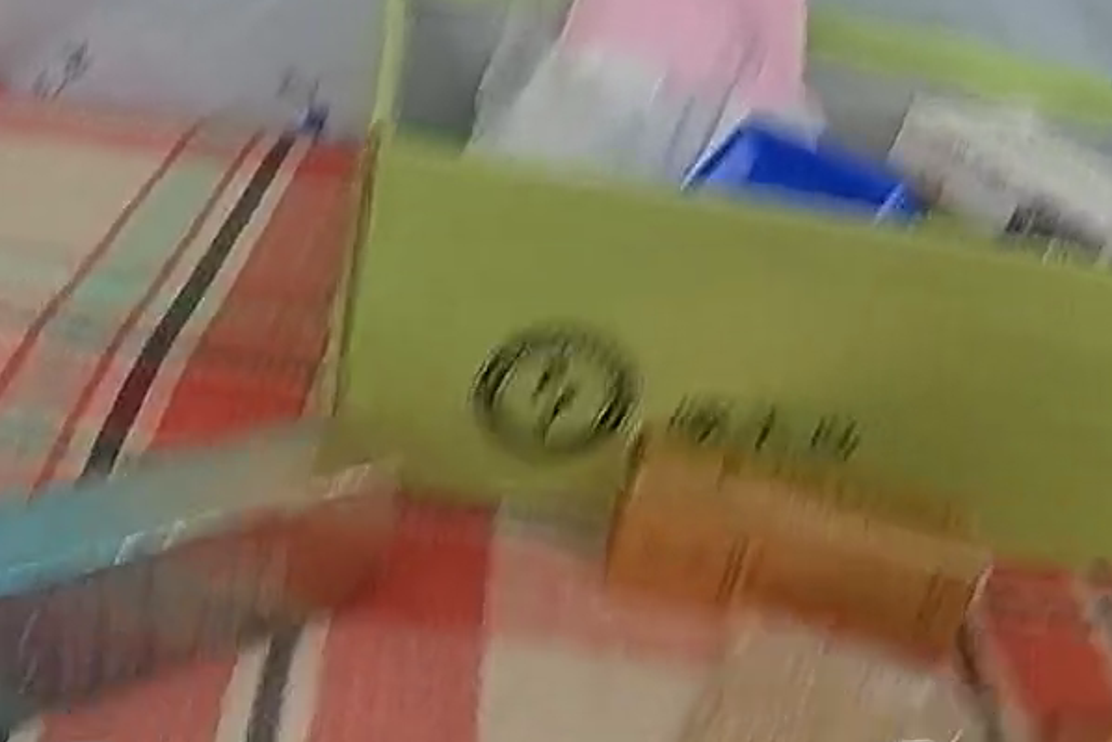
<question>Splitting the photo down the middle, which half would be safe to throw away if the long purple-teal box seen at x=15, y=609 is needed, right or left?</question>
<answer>right</answer>
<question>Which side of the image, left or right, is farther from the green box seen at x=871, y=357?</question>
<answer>left</answer>
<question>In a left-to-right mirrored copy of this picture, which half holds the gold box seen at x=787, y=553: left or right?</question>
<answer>left</answer>
